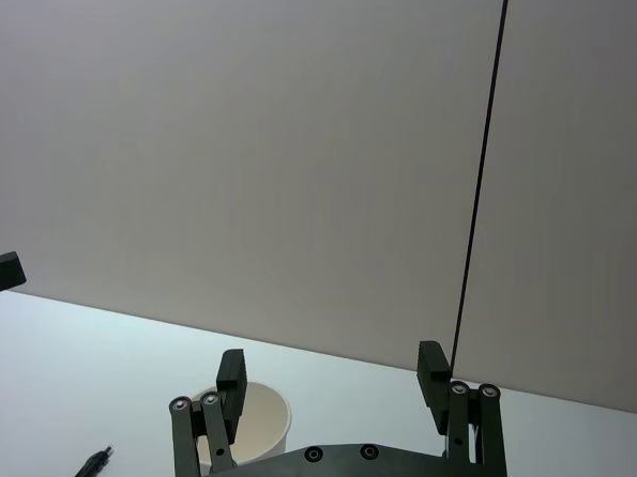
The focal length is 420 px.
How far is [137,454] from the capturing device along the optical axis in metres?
0.44

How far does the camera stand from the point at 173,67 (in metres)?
0.50

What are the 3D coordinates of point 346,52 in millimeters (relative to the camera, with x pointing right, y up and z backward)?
(29, 195, -438)

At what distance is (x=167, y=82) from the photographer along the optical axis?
50.6 centimetres

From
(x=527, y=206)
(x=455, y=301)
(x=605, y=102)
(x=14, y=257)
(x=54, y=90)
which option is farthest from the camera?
(x=54, y=90)

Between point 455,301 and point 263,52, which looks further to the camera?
point 455,301

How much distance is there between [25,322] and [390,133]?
23.42 inches

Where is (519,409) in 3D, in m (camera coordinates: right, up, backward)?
(0.238, -0.202, -0.494)

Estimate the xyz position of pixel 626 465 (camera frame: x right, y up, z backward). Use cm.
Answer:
(31.8, -23.5, -43.1)

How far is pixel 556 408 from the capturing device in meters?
0.49

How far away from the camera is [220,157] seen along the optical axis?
0.52 meters

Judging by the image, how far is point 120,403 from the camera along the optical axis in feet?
1.63

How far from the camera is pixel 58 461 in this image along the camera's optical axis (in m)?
0.43

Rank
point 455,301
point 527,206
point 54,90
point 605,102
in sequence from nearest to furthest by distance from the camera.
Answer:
point 605,102 < point 527,206 < point 455,301 < point 54,90

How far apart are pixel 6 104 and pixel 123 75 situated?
0.20 meters

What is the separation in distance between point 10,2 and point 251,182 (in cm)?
37.0

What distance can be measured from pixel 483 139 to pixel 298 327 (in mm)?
339

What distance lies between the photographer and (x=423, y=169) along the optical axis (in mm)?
461

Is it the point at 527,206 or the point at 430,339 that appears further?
the point at 430,339

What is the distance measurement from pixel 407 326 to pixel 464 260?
116 mm

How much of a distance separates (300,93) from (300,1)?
0.300ft

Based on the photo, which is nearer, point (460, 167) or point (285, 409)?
point (285, 409)

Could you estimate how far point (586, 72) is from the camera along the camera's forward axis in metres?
0.38
